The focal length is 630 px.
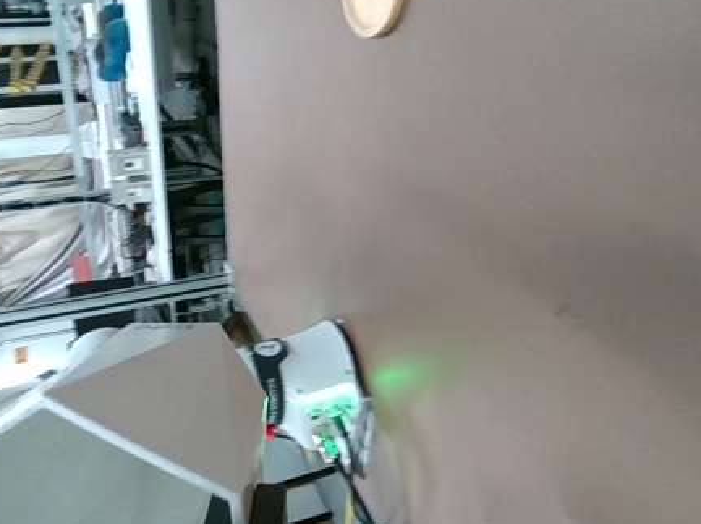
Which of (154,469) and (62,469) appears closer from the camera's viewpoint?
(62,469)

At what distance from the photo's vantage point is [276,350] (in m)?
0.918

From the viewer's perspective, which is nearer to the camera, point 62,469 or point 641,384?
point 62,469

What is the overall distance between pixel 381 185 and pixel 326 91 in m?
0.198

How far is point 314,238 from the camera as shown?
1.031 meters

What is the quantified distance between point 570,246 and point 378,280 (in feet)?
1.164

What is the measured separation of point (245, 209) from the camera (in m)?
1.406

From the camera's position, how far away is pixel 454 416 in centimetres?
71.5

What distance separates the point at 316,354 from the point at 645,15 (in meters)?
0.639

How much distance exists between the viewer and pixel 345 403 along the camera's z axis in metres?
0.934

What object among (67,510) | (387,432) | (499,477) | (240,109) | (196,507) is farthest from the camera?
(240,109)

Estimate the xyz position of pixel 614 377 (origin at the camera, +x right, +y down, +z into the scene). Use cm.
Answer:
(19.8, 8.8, 48.9)

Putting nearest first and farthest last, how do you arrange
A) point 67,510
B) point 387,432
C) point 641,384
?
1. point 67,510
2. point 641,384
3. point 387,432

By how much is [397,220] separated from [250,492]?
2.086ft

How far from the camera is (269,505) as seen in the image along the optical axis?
0.141 meters

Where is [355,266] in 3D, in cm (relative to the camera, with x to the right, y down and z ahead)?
(0.5, 0.6, 89.6)

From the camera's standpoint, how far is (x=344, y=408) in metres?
0.935

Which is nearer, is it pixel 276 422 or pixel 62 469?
pixel 62 469

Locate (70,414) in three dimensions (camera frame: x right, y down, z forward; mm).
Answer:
(-61, 33, 129)

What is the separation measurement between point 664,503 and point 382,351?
440mm

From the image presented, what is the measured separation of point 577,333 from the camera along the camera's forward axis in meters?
0.520

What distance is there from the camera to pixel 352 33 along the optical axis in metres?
0.796

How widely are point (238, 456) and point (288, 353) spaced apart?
79.4 centimetres
